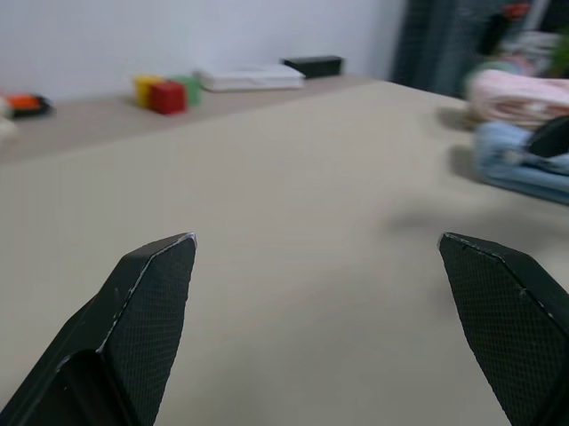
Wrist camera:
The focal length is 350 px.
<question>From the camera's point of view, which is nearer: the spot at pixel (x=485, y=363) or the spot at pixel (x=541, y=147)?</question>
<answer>spot at pixel (x=485, y=363)</answer>
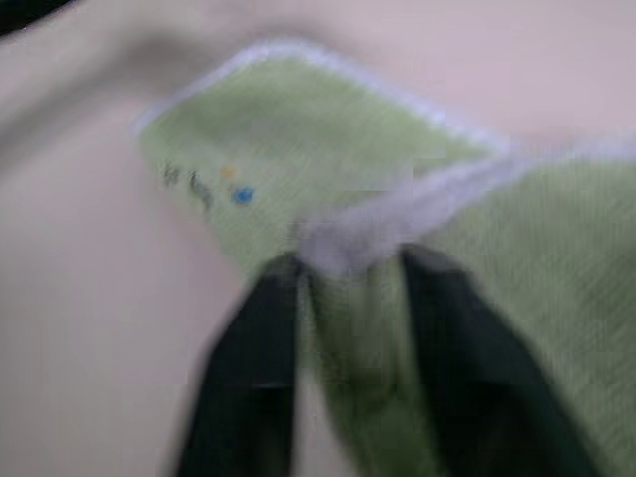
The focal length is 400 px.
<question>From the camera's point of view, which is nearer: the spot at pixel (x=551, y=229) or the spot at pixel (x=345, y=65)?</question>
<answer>spot at pixel (x=551, y=229)</answer>
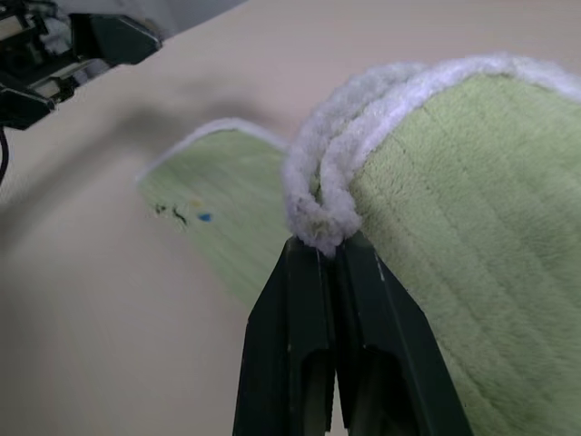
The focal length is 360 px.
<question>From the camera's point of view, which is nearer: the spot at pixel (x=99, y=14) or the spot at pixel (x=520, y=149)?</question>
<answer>spot at pixel (x=520, y=149)</answer>
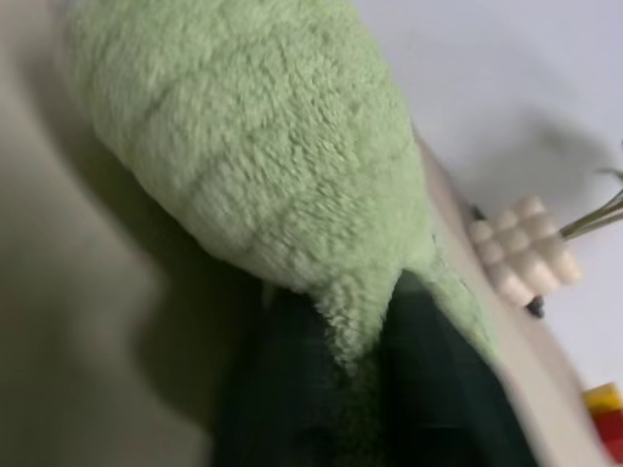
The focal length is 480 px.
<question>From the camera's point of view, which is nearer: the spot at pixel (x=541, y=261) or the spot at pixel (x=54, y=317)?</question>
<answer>spot at pixel (x=54, y=317)</answer>
